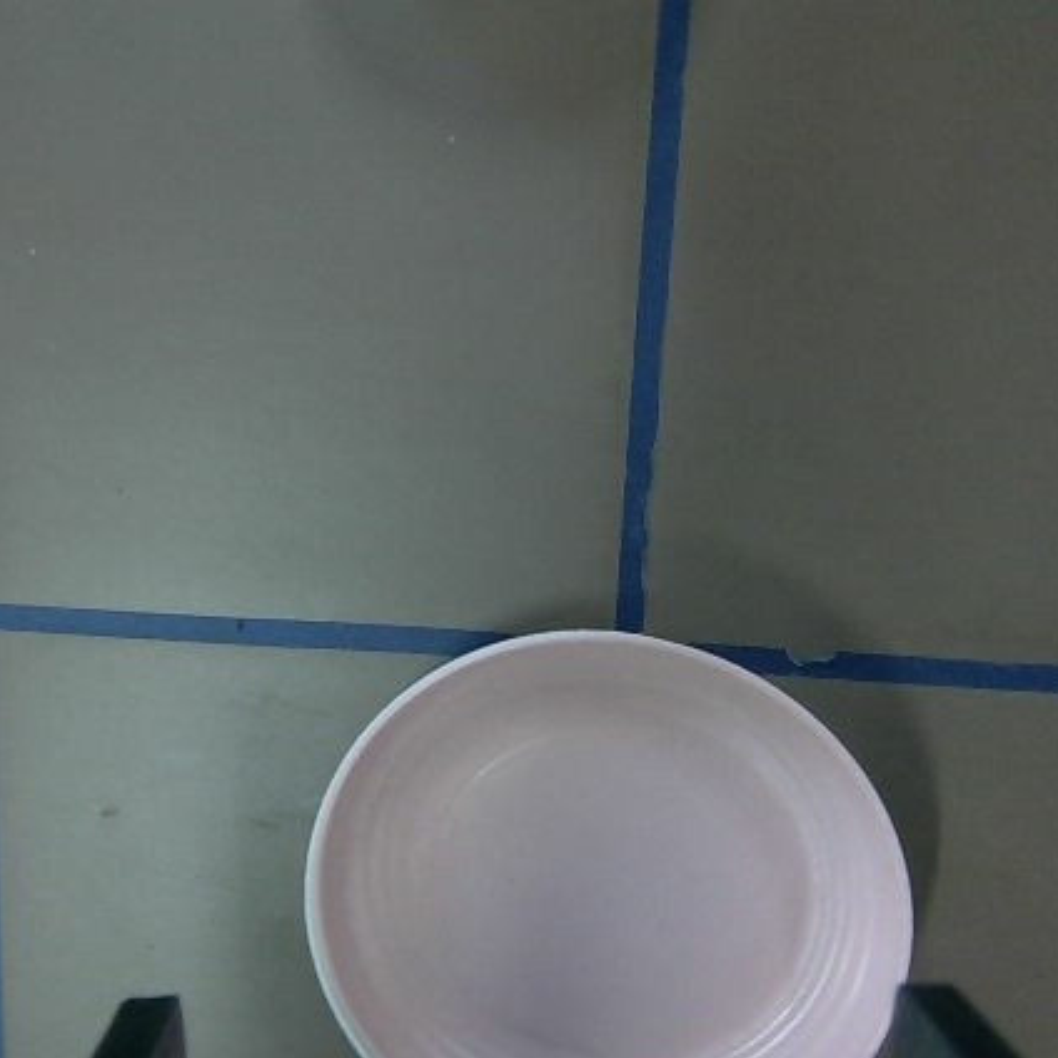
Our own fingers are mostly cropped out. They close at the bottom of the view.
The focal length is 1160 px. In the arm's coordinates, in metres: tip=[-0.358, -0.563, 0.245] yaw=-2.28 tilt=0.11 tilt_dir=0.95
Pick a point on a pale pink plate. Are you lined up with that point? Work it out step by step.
Pale pink plate: at (610, 897)
Going straight down, the gripper lands at: (556, 683)
Error right in the picture ≈ 0.019 m
Error up in the picture ≈ -0.082 m
Picture right, in the arm's axes = (cos(yaw), sin(yaw)) = (cos(-2.28), sin(-2.28)) = (-0.651, -0.759)
Picture up, in the arm's axes = (-sin(yaw), cos(yaw)) = (0.759, -0.651)
Move = error right × picture right + error up × picture up = 0.019 × (-0.651, -0.759) + (-0.082) × (0.759, -0.651) = (-0.075, 0.039) m
Target = tip + move = (-0.358, -0.563) + (-0.075, 0.039) = (-0.433, -0.524) m
Distance to move = √((-0.075)² + 0.039²) = 0.085 m
Lined up (within 0.02 m)? 0.085 ≥ 0.02, so no
